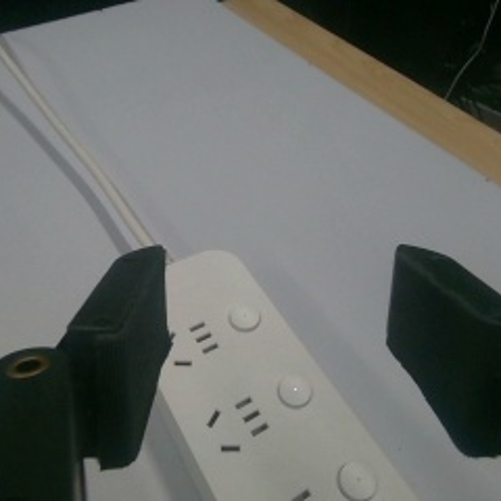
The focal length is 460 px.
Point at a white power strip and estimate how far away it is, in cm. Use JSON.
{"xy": [274, 441], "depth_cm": 18.3}
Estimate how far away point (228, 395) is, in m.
0.194
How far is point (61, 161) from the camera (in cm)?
32.4
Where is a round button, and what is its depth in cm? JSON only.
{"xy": [358, 474], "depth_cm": 17.6}
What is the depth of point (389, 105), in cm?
41.4
